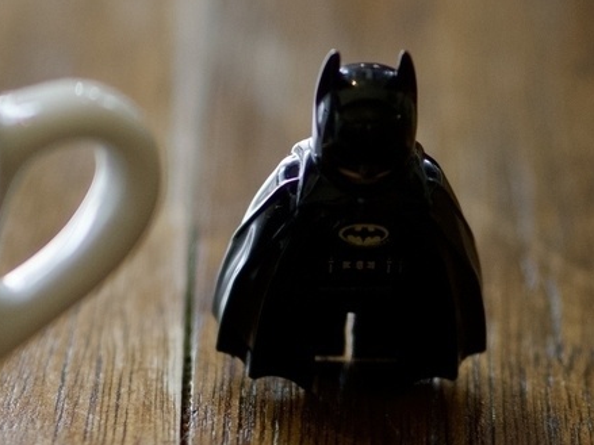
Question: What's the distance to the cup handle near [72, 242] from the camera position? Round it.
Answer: 13 in

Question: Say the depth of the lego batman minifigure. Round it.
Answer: 13 in

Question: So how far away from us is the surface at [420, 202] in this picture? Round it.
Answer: 13 in

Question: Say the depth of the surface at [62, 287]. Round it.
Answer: 13 in

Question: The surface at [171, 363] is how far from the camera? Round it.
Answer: 14 in

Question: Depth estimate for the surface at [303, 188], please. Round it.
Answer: 13 in

